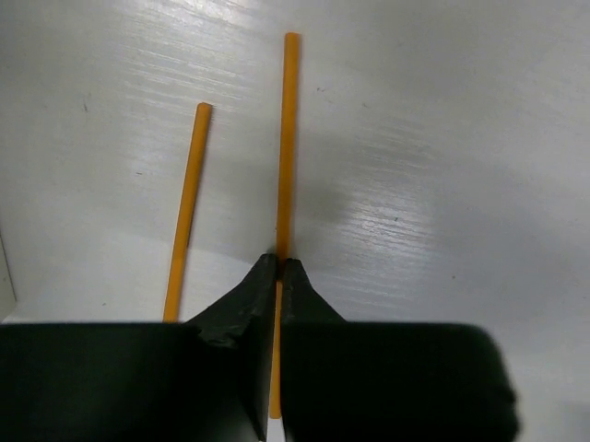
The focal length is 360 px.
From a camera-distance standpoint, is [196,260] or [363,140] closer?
[363,140]

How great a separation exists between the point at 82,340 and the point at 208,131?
101mm

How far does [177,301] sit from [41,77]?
9.8cm

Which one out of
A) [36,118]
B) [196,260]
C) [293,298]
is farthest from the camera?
[196,260]

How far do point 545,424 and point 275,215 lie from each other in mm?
205

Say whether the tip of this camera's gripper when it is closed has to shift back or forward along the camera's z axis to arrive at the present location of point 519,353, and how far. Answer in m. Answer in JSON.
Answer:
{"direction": "forward", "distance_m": 0.028}

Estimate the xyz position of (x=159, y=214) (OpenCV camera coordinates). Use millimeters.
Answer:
(-52, -4, 140)

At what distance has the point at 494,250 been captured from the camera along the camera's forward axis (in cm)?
14.7

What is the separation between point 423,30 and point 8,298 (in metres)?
0.198

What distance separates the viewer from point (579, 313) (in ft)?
0.539

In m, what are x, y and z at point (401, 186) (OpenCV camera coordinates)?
(0.039, -0.014, 0.133)

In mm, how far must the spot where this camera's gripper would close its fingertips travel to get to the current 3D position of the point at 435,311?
75

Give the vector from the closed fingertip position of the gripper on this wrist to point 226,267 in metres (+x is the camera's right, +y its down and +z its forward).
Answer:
(-0.023, 0.001, 0.003)

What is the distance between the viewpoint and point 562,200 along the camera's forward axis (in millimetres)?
136

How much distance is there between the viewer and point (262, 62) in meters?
0.112

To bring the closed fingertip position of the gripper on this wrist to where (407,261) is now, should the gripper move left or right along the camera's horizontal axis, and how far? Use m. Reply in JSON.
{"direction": "right", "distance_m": 0.053}

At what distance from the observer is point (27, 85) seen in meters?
0.116

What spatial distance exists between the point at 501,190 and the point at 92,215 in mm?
156

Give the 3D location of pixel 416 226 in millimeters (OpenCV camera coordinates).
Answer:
(47, 1, 142)

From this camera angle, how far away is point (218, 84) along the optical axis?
0.116 metres

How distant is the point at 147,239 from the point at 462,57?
130mm

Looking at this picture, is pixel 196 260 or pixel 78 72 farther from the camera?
pixel 196 260

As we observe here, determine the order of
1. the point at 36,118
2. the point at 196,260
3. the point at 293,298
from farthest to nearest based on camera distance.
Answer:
1. the point at 196,260
2. the point at 36,118
3. the point at 293,298

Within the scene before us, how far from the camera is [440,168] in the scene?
130mm

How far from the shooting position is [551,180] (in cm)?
13.2

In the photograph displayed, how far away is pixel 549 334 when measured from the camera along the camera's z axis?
17.1 cm
